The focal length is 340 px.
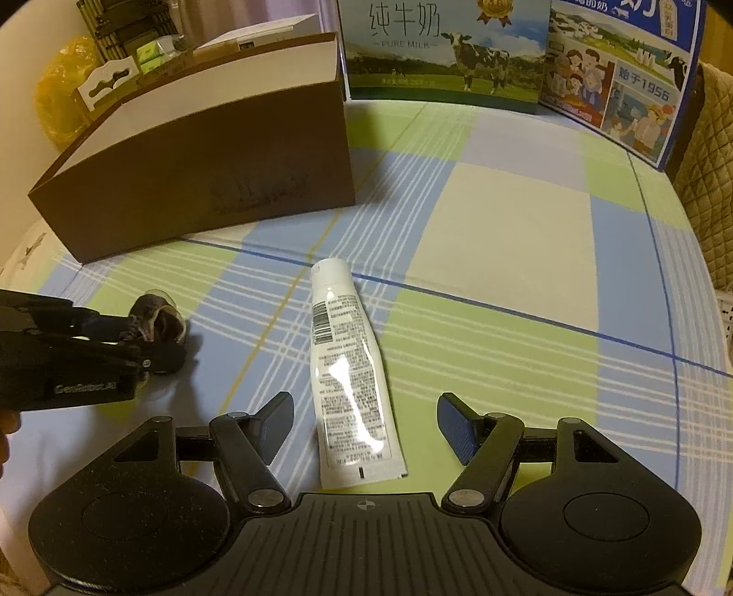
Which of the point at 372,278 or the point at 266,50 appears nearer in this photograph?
the point at 372,278

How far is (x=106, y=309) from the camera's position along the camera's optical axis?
25.9 cm

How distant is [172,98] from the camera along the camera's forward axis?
14.30 inches

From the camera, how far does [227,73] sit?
0.353 metres

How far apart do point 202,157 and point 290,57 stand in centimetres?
24.7

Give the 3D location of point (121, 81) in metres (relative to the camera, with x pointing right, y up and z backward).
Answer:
(-1.047, 1.006, -0.911)

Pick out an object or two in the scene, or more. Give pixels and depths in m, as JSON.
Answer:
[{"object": "white tube", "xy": [351, 367], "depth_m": 0.194}, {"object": "checked tablecloth", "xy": [504, 220], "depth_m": 0.268}]

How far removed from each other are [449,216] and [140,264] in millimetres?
299

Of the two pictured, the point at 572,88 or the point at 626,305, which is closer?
the point at 626,305

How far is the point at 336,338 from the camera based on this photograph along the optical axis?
202 millimetres

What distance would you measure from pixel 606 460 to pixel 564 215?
0.269 meters

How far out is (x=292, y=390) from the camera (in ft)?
0.665

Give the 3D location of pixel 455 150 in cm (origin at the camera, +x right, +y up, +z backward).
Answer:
(9.7, 18.3, -33.5)

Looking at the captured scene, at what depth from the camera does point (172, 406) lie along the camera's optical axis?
0.658 ft

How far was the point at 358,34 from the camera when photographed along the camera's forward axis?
343 millimetres

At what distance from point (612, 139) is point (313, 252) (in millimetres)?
446

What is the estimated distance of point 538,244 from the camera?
0.820 ft

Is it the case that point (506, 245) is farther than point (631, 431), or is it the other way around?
point (506, 245)
